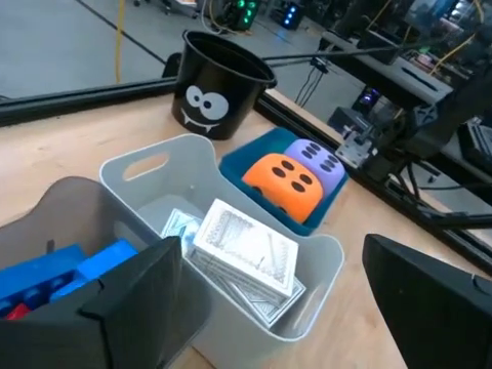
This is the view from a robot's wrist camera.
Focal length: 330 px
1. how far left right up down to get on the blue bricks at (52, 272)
Left: 13.5cm, down: 7.2cm
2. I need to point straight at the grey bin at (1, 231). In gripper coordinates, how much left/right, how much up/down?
Left: 16.4cm, down: 4.3cm
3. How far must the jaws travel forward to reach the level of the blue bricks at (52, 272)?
Approx. 9.1cm
